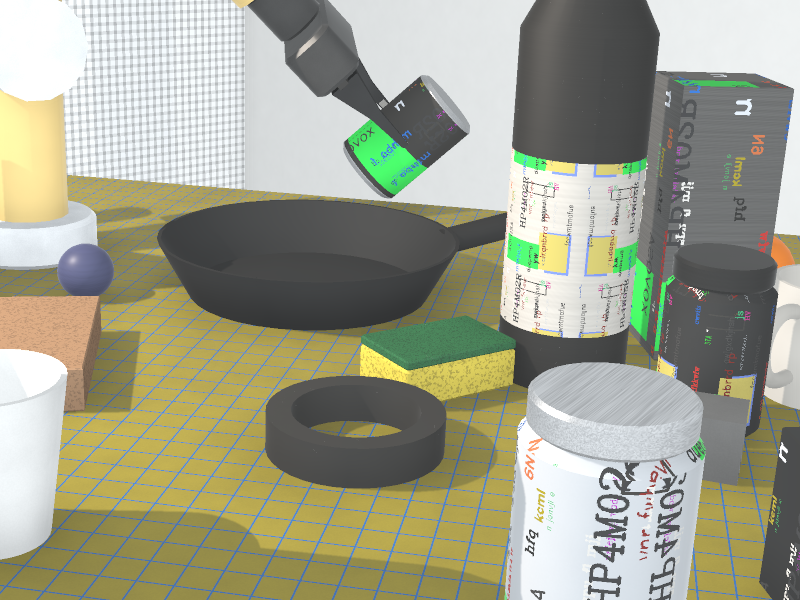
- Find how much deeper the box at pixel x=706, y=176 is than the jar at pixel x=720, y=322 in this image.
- 12.0 cm
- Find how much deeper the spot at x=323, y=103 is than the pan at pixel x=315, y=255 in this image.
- 335.8 cm
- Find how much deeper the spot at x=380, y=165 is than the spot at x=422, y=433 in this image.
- 51.5 cm
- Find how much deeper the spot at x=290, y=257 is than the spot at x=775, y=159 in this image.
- 22.9 cm
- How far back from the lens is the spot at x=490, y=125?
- 386.6 cm
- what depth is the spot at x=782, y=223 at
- 317.7 cm
